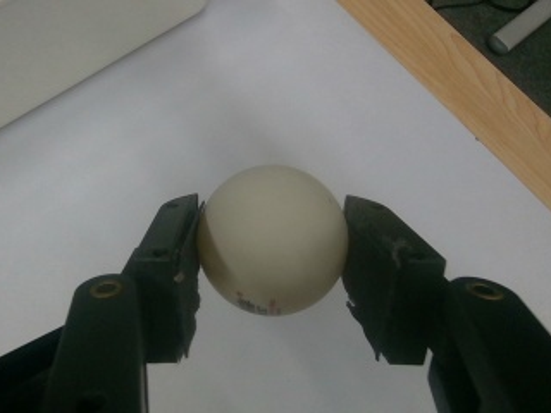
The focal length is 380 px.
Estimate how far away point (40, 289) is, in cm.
23.2
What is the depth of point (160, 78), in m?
0.282
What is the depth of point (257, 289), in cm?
8.7
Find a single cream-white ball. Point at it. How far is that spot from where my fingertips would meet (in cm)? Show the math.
Where the fingertips would meet: pixel (263, 227), depth ≈ 11.2 cm
Single cream-white ball: pixel (274, 238), depth ≈ 8.7 cm
Forward = object depth - fingertip depth = 8.7 - 11.2 = -2.5 cm
Right of the fingertips ≈ 0.1 cm
Down from the fingertips ≈ 0.1 cm
Total distance = √(forward² + right² + down²) = √((-2.5)² + 0.1² + 0.1²) = 2.5 cm
